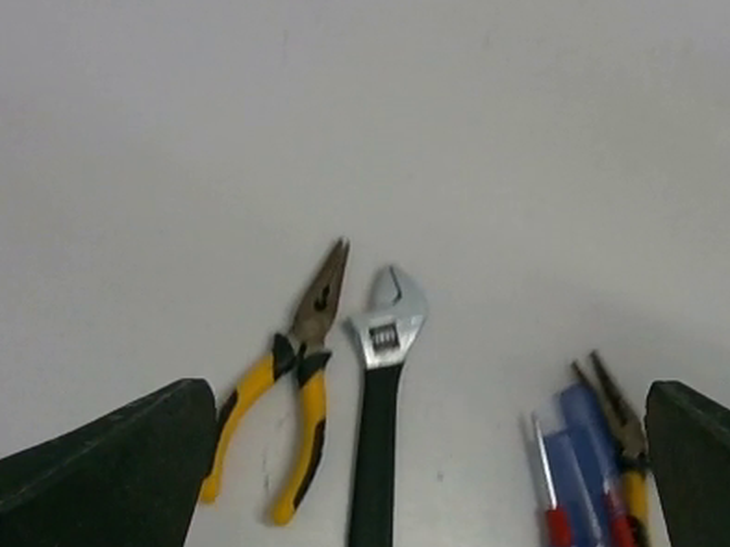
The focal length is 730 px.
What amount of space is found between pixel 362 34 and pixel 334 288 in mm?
186

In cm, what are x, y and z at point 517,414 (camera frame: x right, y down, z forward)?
(9.2, 8.4, 42.3)

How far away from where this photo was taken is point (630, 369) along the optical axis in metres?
0.450

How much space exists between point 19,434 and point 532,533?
273 mm

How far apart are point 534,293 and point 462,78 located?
16.0 cm

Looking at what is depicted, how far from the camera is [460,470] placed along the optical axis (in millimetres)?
404

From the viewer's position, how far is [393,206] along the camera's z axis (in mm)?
455

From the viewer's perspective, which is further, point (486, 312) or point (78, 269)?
point (486, 312)

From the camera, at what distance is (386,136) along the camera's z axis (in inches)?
18.60

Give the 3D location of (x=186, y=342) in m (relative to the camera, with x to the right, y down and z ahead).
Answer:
(-0.094, 0.037, 0.398)

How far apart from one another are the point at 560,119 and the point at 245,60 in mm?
217

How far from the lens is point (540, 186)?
0.485m

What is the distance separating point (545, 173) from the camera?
1.607 ft

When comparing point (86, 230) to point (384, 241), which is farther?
point (384, 241)

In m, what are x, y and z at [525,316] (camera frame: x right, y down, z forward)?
(0.101, 0.027, 0.447)

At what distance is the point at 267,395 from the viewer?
1.303ft

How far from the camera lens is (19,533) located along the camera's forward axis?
8.8cm

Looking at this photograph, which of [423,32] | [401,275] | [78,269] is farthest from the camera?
[423,32]

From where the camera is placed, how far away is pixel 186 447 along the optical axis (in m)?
0.140

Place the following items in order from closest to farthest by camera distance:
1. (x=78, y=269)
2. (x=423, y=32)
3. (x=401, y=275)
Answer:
(x=78, y=269) < (x=401, y=275) < (x=423, y=32)

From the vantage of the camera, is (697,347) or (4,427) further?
(697,347)

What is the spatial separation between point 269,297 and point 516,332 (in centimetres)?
15.0

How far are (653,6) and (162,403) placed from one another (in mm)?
573
